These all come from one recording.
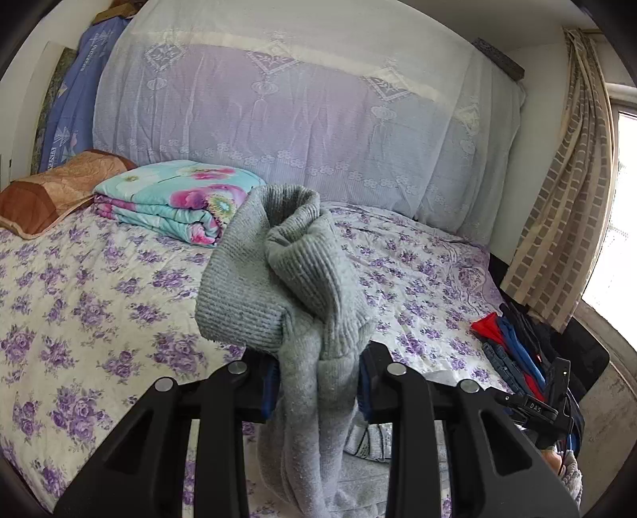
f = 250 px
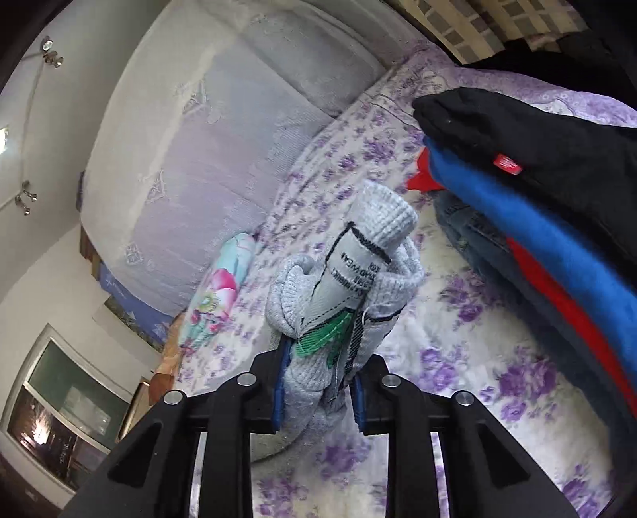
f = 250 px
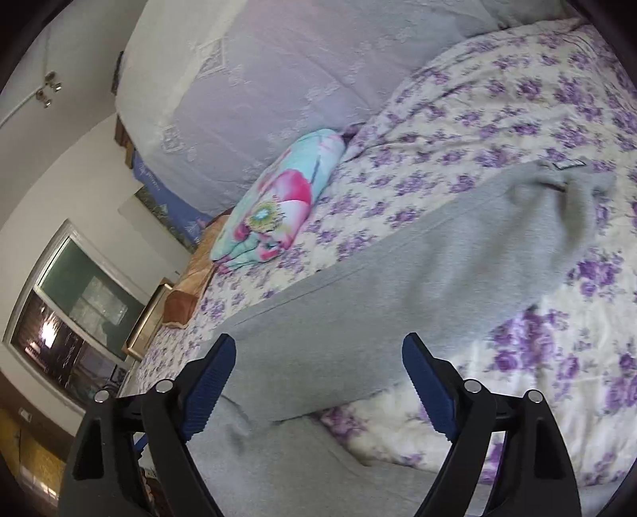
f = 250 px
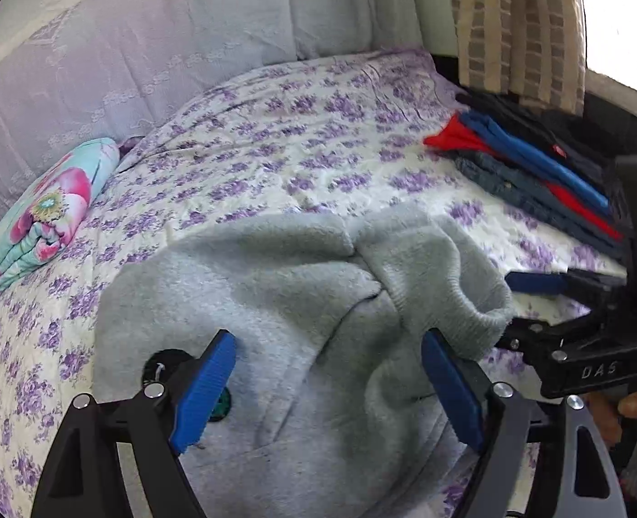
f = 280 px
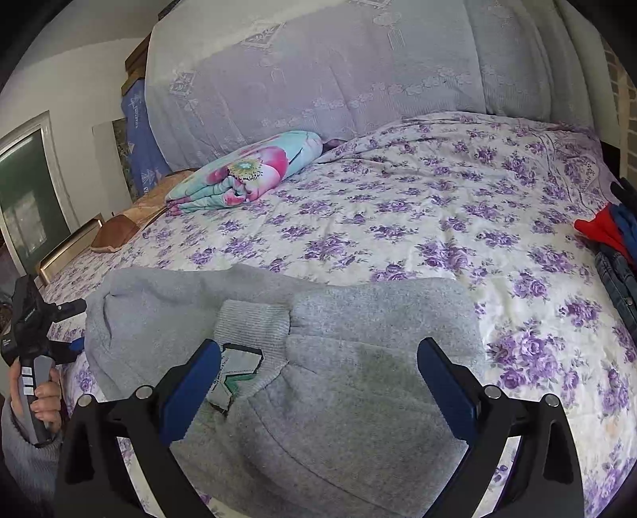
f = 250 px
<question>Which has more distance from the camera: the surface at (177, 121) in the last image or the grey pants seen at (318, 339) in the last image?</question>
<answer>The surface at (177, 121) in the last image is deeper.</answer>
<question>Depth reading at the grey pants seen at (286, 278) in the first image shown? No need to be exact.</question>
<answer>Approximately 9 centimeters.</answer>
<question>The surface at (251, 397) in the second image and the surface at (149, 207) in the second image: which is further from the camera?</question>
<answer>Looks like the surface at (149, 207) in the second image.</answer>
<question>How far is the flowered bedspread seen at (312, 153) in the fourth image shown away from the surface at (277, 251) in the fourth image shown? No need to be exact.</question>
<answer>Best guess: 37 centimeters.</answer>
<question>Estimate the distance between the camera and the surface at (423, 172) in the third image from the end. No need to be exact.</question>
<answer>Roughly 39 centimeters from the viewpoint.</answer>
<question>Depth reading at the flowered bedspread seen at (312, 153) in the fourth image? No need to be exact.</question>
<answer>Roughly 49 centimeters.</answer>
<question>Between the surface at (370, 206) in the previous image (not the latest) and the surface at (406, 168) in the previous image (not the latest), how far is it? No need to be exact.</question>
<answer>They're about 12 centimeters apart.</answer>
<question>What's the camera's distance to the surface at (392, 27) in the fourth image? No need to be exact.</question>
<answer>It's 67 centimeters away.</answer>
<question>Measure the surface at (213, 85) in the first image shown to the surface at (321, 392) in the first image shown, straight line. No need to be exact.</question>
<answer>Roughly 98 centimeters.</answer>
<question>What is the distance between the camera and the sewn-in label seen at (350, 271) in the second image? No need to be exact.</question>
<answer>7 centimeters from the camera.</answer>
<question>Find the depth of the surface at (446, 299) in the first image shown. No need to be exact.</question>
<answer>Estimated at 71 centimeters.</answer>
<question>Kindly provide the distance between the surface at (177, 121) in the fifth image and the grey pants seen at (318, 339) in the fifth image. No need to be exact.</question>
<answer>127 centimeters</answer>
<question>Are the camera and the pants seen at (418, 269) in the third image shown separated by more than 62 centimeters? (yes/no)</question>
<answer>no</answer>
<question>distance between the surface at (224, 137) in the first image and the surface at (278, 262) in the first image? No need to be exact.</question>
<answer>roughly 87 centimeters</answer>
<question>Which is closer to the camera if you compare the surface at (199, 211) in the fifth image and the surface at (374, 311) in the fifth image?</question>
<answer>The surface at (374, 311) in the fifth image is in front.</answer>
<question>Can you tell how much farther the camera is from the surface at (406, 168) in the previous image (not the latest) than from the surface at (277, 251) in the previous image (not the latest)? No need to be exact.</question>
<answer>Depth difference is 25 centimeters.</answer>
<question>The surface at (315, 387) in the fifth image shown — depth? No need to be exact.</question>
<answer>I'd say 13 centimeters.</answer>
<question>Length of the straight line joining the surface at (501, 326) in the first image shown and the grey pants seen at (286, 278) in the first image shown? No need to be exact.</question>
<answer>Close to 64 centimeters.</answer>
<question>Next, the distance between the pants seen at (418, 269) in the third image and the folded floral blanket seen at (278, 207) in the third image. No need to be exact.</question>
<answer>I'd say 36 centimeters.</answer>
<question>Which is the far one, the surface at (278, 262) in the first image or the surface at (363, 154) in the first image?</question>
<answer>The more distant is the surface at (363, 154) in the first image.</answer>
